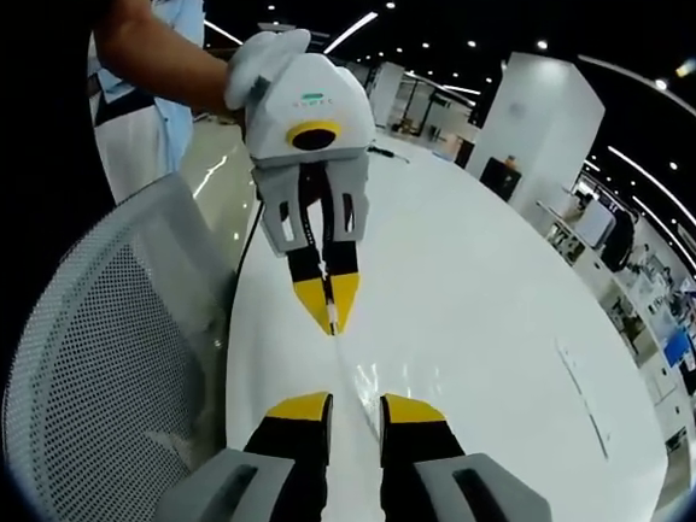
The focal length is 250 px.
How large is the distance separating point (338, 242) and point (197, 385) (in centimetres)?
20.2

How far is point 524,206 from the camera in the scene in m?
2.066

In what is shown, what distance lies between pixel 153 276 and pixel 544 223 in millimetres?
2976

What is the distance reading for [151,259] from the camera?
0.640ft

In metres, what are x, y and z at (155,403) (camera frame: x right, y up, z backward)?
(-0.160, -0.114, -0.138)

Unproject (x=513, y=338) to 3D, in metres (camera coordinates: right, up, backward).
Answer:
(0.287, -0.132, -0.358)

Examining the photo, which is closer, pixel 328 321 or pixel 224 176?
pixel 328 321

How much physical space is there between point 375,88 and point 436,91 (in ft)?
4.723

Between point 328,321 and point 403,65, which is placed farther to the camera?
point 403,65

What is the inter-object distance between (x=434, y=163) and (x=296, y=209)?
133.5cm

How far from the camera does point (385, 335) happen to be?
12.15 inches

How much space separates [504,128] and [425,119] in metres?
3.547

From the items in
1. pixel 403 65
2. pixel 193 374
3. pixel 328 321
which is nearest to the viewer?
pixel 328 321

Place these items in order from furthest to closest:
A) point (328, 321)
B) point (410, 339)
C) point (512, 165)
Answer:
point (512, 165) > point (410, 339) > point (328, 321)

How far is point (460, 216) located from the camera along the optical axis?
2.351 ft

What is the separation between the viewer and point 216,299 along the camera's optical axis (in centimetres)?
28.3

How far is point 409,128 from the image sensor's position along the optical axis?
5401mm

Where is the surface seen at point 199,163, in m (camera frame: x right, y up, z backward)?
(-1.773, 1.182, -2.502)

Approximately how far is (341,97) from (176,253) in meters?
0.238

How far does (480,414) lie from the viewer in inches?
9.40

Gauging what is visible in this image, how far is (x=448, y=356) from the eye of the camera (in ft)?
0.994

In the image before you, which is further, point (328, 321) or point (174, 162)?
point (174, 162)

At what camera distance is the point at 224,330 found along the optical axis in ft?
0.892
